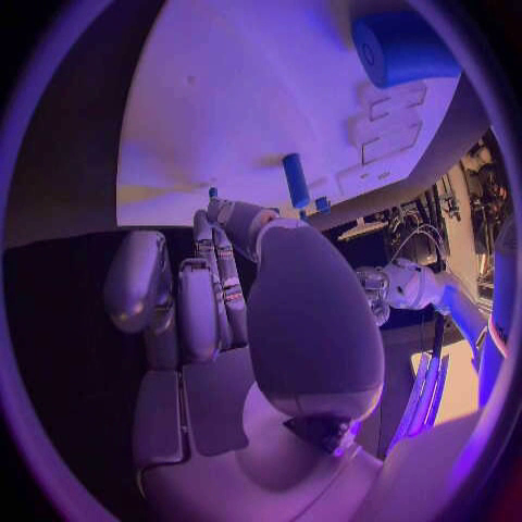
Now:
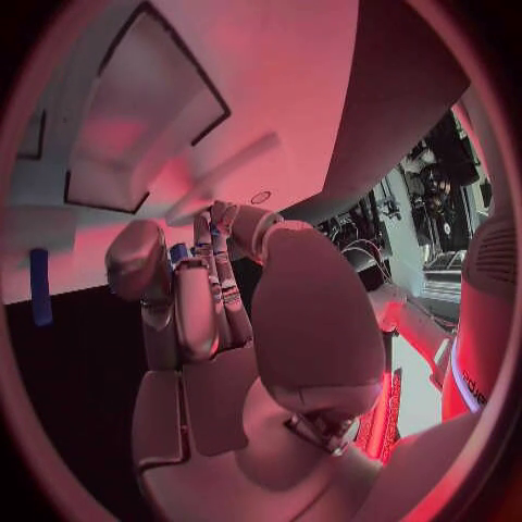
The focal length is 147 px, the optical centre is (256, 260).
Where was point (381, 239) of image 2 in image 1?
[442, 232]
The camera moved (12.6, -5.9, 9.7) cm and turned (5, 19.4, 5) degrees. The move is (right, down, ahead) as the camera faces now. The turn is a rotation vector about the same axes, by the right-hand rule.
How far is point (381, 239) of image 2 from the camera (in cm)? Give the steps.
Match in image 1: (442, 232)
Lens distortion: too large to triangulate
Depth ≈ 48.4 cm
